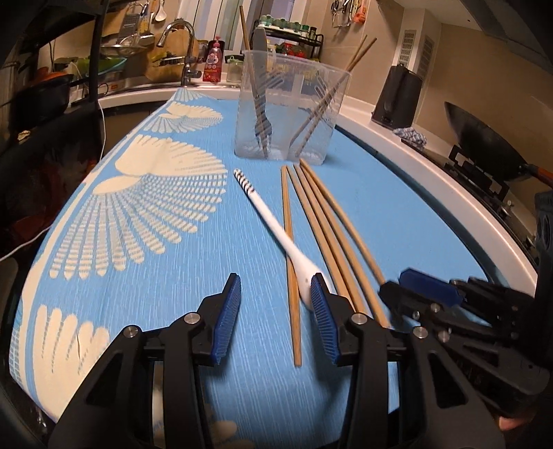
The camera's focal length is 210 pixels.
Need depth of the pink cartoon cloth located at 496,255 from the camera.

This photo doesn't show any pink cartoon cloth.

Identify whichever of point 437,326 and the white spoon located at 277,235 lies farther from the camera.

The white spoon located at 277,235

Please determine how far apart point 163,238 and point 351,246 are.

15.8 cm

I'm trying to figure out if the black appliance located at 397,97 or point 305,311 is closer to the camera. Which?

Point 305,311

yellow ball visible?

No

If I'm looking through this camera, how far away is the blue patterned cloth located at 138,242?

13.8 cm

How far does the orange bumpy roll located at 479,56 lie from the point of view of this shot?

I can't find the orange bumpy roll in this picture.

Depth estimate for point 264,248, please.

16.4 cm

